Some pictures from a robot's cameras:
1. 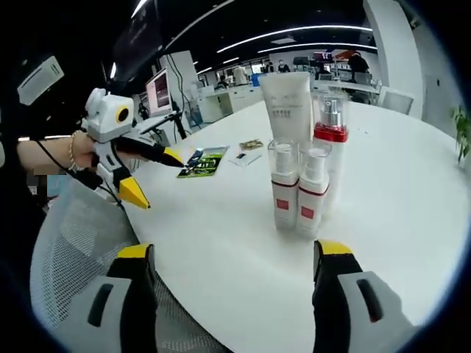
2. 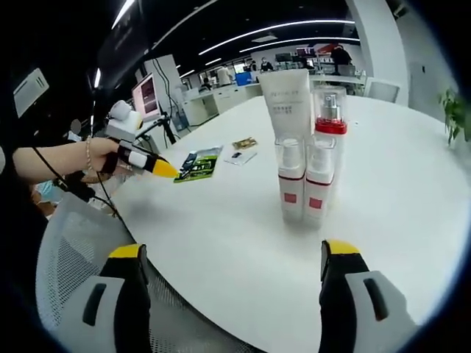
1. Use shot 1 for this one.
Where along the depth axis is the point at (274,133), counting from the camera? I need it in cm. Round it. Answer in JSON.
{"result_cm": 18}
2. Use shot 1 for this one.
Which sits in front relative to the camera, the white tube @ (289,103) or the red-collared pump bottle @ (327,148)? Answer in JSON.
{"result": "red-collared pump bottle"}
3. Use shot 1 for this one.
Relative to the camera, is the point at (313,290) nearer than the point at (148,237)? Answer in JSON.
{"result": true}
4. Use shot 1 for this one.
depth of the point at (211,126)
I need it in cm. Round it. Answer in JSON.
{"result_cm": 75}
